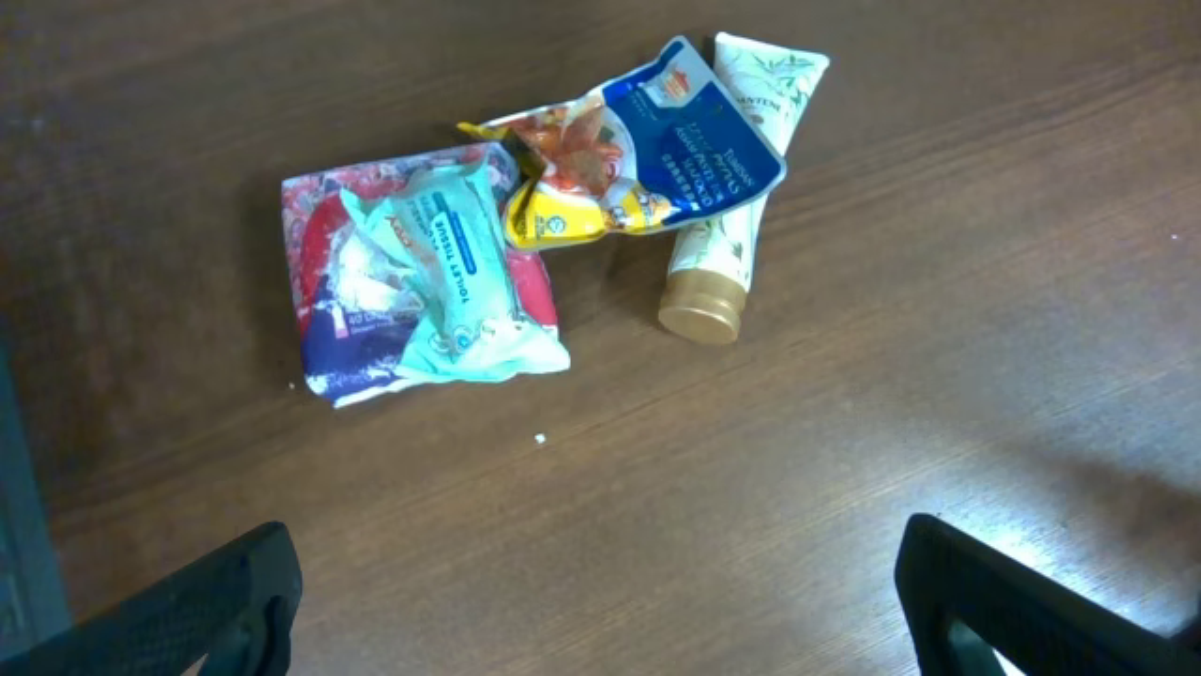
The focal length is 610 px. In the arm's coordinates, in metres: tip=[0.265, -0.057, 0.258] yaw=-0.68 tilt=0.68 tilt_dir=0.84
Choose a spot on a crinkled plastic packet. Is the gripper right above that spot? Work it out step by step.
Crinkled plastic packet: pixel (648, 158)
Spot straight below the gripper: (579, 499)
Offset right in the image ≈ 0.039 m
Offset up in the image ≈ 0.199 m
Image right, in the arm's axes = (cos(yaw), sin(yaw)) = (cos(-0.68), sin(-0.68)) = (0.778, -0.629)
Image up, in the arm's axes = (-sin(yaw), cos(yaw)) = (0.629, 0.778)
Move = offset right × image right + offset up × image up = 0.039 × (0.778, -0.629) + 0.199 × (0.629, 0.778) = (0.156, 0.130) m
New position = tip + move = (0.265, -0.057) + (0.156, 0.130) = (0.421, 0.073) m
Distance to move = √(0.156² + 0.130²) = 0.203 m
Lined up (within 0.02 m)? 0.203 ≥ 0.02, so no
